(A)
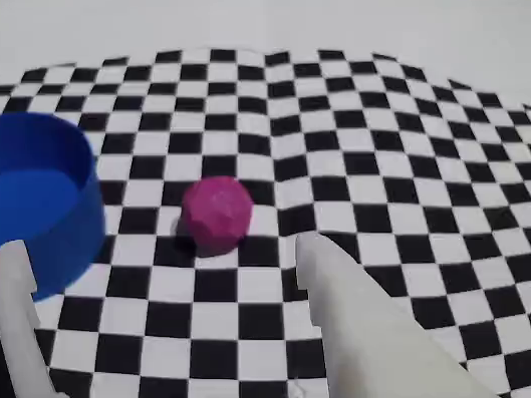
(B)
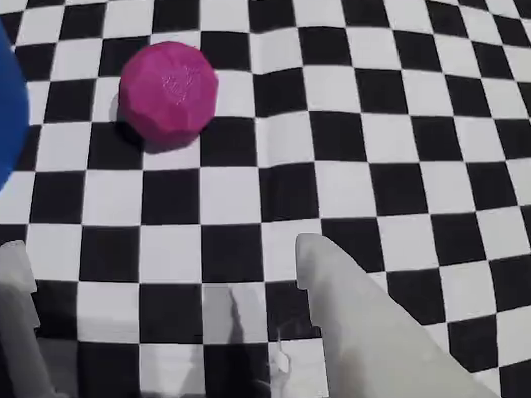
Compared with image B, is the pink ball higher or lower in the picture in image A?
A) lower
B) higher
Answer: A
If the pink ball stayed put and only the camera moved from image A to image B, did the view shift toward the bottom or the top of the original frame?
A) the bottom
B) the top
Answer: A
